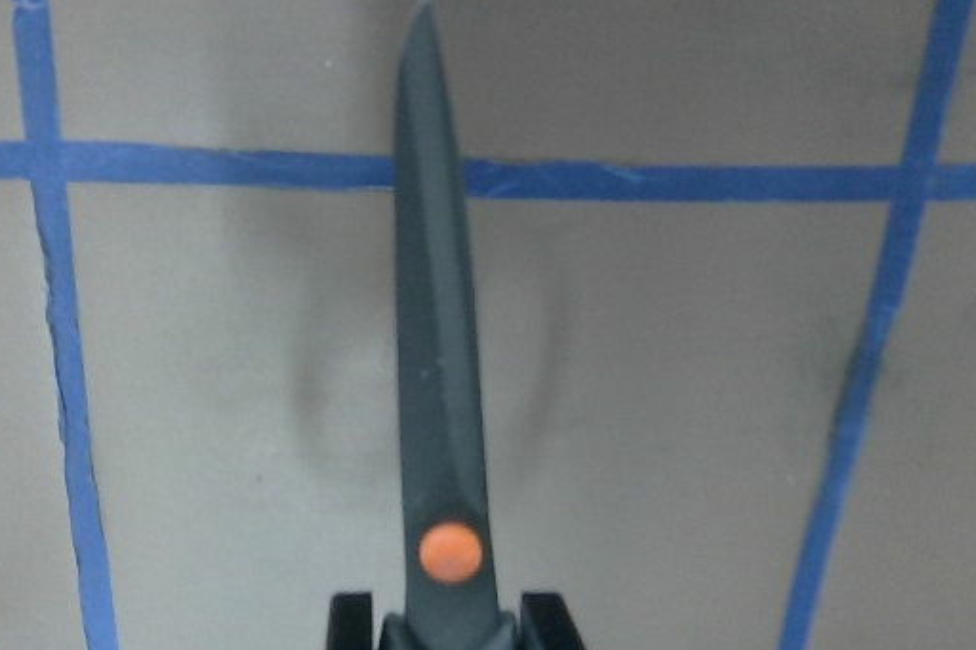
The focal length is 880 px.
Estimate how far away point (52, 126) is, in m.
0.24
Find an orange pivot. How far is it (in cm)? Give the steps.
Position in the image: (450, 548)
Endpoints: (420, 553), (481, 553)
Apparent size = 481 - 420 = 61 px
True size ≈ 1.0 cm
Distance from the camera = focal length * true size / apparent size = 880 * 1.0 / 61 = 14.4 cm
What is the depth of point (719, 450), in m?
0.28
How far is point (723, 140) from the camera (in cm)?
24.5
